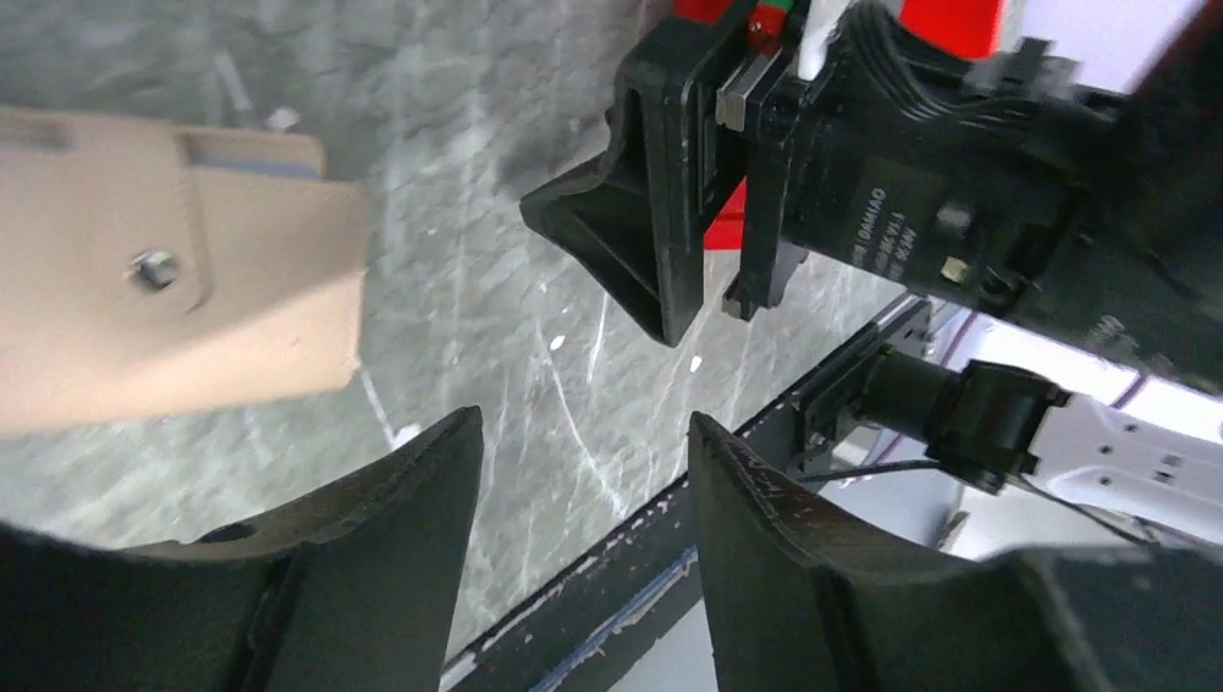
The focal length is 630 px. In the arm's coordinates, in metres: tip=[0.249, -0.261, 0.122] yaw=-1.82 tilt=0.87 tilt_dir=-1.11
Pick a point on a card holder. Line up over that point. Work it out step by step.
Card holder: at (185, 241)
Where the gripper would land: (386, 313)
Offset right in the image ≈ -0.061 m
Offset up in the image ≈ 0.038 m
Image right, in the arm's axes = (cos(yaw), sin(yaw)) = (cos(-1.82), sin(-1.82)) = (-0.247, -0.969)
Image up, in the arm's axes = (-sin(yaw), cos(yaw)) = (0.969, -0.247)
Move = offset right × image right + offset up × image up = -0.061 × (-0.247, -0.969) + 0.038 × (0.969, -0.247) = (0.052, 0.050) m
Goal = tip + move = (0.249, -0.261) + (0.052, 0.050) = (0.301, -0.211) m
Distance to move = √(0.052² + 0.050²) = 0.072 m
Lined up before the move (within 0.02 m)? 0.072 ≥ 0.02, so no
